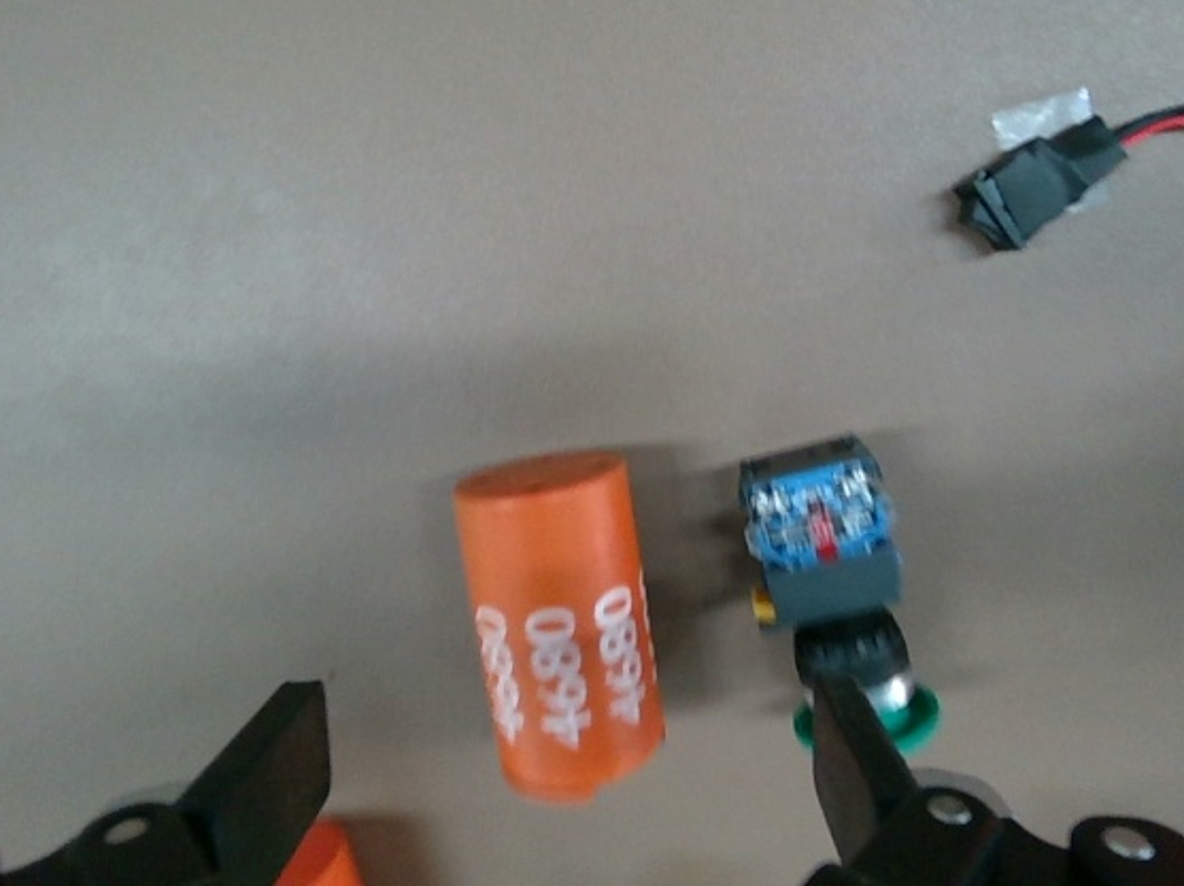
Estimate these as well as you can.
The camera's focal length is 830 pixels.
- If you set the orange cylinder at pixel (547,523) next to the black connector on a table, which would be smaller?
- the black connector
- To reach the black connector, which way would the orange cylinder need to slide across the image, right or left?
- right
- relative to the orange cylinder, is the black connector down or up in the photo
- up
